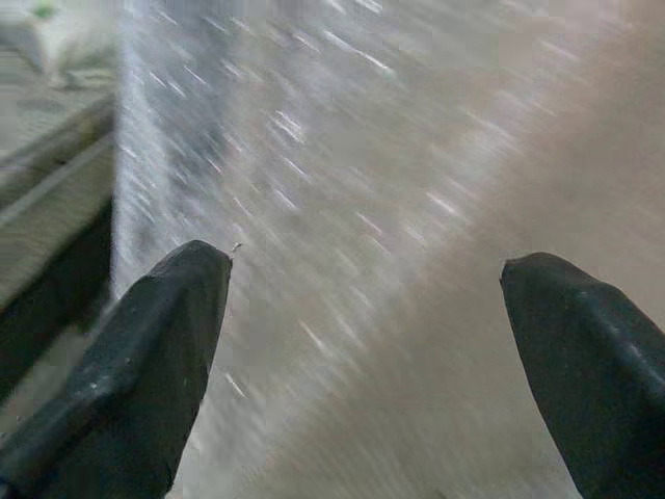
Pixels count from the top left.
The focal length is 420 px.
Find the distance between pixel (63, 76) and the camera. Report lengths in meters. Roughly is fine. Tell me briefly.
The range from the camera to pixel (63, 76) is 0.90 meters.

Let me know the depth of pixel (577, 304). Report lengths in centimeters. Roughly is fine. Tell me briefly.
The distance between the lens and pixel (577, 304) is 7 centimeters.

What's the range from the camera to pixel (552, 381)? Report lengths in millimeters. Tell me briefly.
The distance from the camera to pixel (552, 381) is 81 millimeters.

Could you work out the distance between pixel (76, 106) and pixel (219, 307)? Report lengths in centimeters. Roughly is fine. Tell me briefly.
A straight line from pixel (76, 106) to pixel (219, 307) would be 99 centimeters long.

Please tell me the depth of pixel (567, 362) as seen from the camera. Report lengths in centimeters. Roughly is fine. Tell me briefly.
In camera coordinates, pixel (567, 362) has a depth of 8 centimeters.

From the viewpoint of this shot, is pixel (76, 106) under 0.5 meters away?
Nope.

